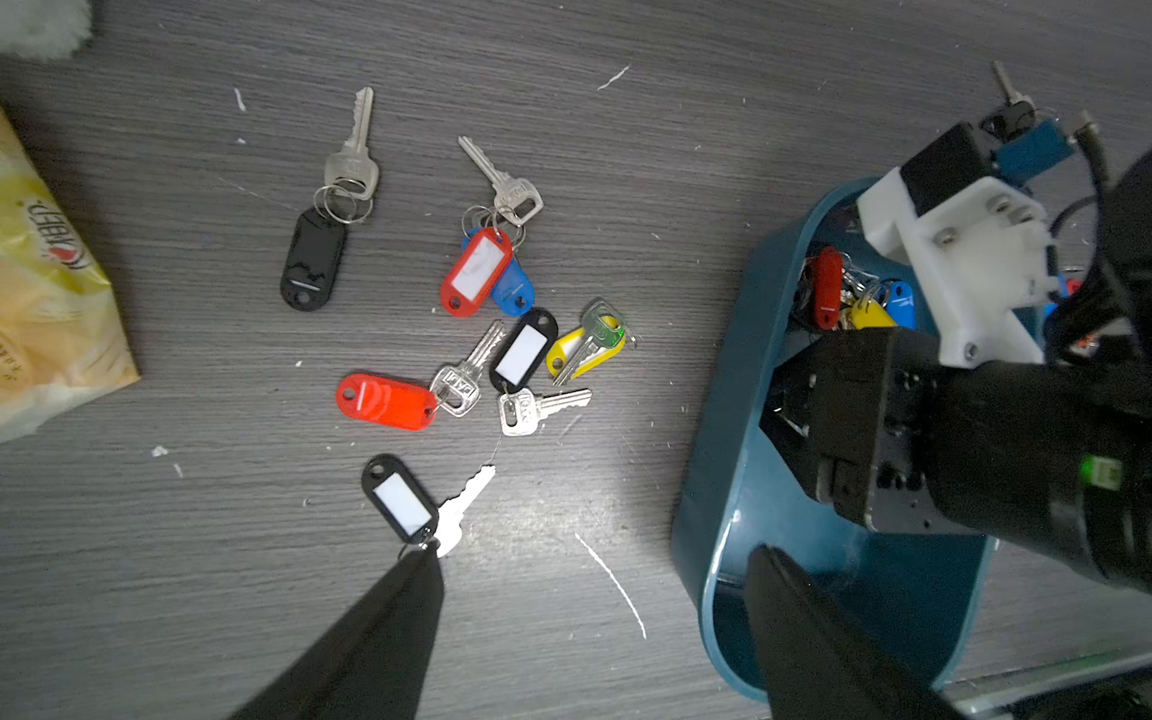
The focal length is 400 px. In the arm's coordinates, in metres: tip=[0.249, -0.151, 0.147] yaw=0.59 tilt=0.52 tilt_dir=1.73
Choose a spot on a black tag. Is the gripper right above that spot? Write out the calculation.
Black tag: pixel (530, 341)
Where the gripper would land: (528, 444)
Offset right in the image ≈ 0.001 m
Offset up in the image ≈ 0.055 m
Image right, in the arm's axes = (cos(yaw), sin(yaw)) = (cos(0.59), sin(0.59)) = (0.831, 0.556)
Image up, in the arm's axes = (-sin(yaw), cos(yaw)) = (-0.556, 0.831)
Move = offset right × image right + offset up × image up = 0.001 × (0.831, 0.556) + 0.055 × (-0.556, 0.831) = (-0.030, 0.046) m
Target = tip + move = (0.249, -0.151) + (-0.030, 0.046) = (0.219, -0.105) m
Distance to move = √((-0.030)² + 0.046²) = 0.055 m
Lined up (within 0.02 m)? 0.055 ≥ 0.02, so no
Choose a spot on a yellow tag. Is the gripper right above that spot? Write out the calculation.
Yellow tag: pixel (566, 346)
Where the gripper would land: (528, 444)
Offset right in the image ≈ 0.021 m
Offset up in the image ≈ 0.052 m
Image right, in the arm's axes = (cos(yaw), sin(yaw)) = (cos(0.59), sin(0.59)) = (0.831, 0.556)
Image up, in the arm's axes = (-sin(yaw), cos(yaw)) = (-0.556, 0.831)
Move = offset right × image right + offset up × image up = 0.021 × (0.831, 0.556) + 0.052 × (-0.556, 0.831) = (-0.011, 0.055) m
Target = tip + move = (0.249, -0.151) + (-0.011, 0.055) = (0.238, -0.096) m
Distance to move = √((-0.011)² + 0.055²) = 0.056 m
Lined up (within 0.02 m)? 0.056 ≥ 0.02, so no
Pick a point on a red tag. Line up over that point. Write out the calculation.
Red tag: pixel (465, 288)
Where the gripper would land: (528, 444)
Offset right in the image ≈ -0.033 m
Offset up in the image ≈ 0.080 m
Image right, in the arm's axes = (cos(yaw), sin(yaw)) = (cos(0.59), sin(0.59)) = (0.831, 0.556)
Image up, in the arm's axes = (-sin(yaw), cos(yaw)) = (-0.556, 0.831)
Move = offset right × image right + offset up × image up = -0.033 × (0.831, 0.556) + 0.080 × (-0.556, 0.831) = (-0.072, 0.048) m
Target = tip + move = (0.249, -0.151) + (-0.072, 0.048) = (0.177, -0.103) m
Distance to move = √((-0.072)² + 0.048²) = 0.087 m
Lined up to begin with (within 0.02 m)? 0.087 ≥ 0.02, so no
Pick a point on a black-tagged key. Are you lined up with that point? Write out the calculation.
Black-tagged key: pixel (318, 238)
Where the gripper would land: (528, 444)
Offset right in the image ≈ -0.104 m
Offset up in the image ≈ 0.102 m
Image right, in the arm's axes = (cos(yaw), sin(yaw)) = (cos(0.59), sin(0.59)) = (0.831, 0.556)
Image up, in the arm's axes = (-sin(yaw), cos(yaw)) = (-0.556, 0.831)
Move = offset right × image right + offset up × image up = -0.104 × (0.831, 0.556) + 0.102 × (-0.556, 0.831) = (-0.143, 0.027) m
Target = tip + move = (0.249, -0.151) + (-0.143, 0.027) = (0.106, -0.124) m
Distance to move = √((-0.143)² + 0.027²) = 0.146 m
Lined up (within 0.02 m)? 0.146 ≥ 0.02, so no
